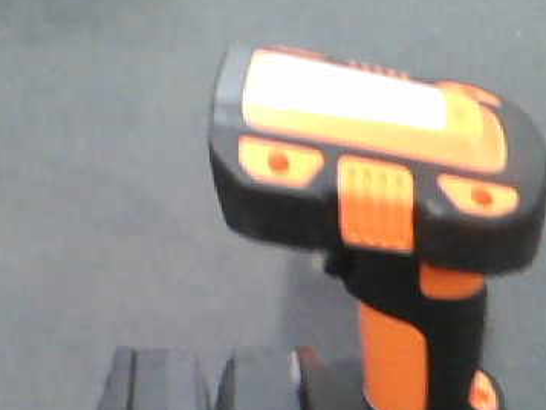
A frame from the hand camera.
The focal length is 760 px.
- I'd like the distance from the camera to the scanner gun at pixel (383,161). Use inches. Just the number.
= 8.7
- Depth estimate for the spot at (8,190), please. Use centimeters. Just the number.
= 50.0
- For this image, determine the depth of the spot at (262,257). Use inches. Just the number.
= 16.9
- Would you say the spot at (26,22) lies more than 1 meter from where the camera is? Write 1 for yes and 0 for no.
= 0
